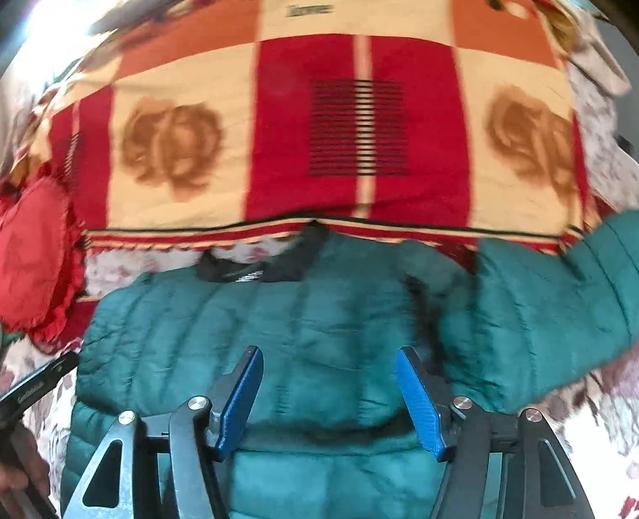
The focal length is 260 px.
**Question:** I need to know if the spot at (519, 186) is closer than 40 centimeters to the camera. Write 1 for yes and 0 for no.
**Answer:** 1

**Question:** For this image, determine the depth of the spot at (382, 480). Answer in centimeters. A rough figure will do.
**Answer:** 11 centimeters

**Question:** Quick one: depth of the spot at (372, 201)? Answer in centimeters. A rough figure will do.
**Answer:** 29 centimeters

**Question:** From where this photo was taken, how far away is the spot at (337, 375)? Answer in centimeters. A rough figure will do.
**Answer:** 16 centimeters

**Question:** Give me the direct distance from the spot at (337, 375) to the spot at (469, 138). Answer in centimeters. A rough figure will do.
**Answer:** 31 centimeters

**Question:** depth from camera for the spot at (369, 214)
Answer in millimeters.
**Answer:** 297 millimeters

